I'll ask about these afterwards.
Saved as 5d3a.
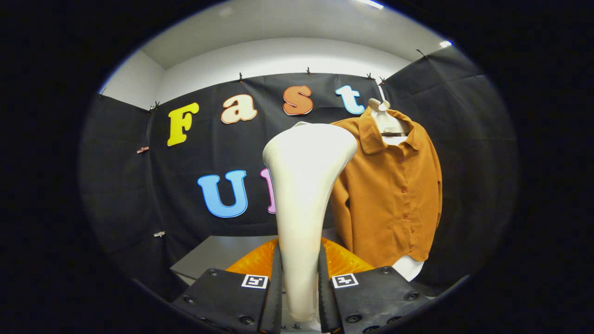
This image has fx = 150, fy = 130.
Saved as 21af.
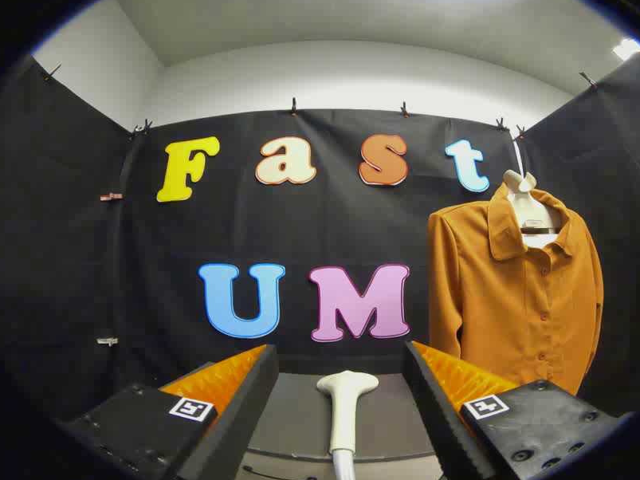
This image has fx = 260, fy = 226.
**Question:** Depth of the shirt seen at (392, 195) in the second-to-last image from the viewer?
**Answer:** 377 millimetres

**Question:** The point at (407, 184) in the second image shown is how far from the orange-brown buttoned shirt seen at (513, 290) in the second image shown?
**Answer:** 689 millimetres

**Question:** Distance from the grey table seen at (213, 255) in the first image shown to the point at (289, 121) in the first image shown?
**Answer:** 884 millimetres

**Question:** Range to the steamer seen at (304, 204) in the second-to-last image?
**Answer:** 116 millimetres

